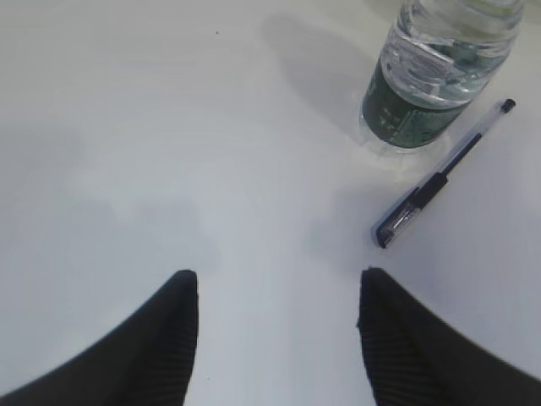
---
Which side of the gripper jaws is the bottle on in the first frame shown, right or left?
Right.
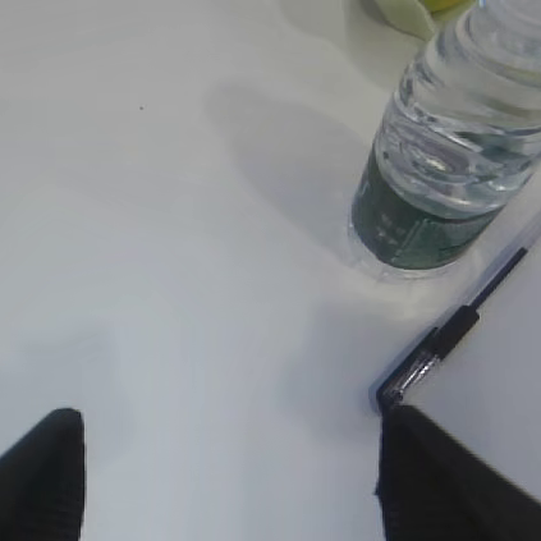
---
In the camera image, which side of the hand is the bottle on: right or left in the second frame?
Right.
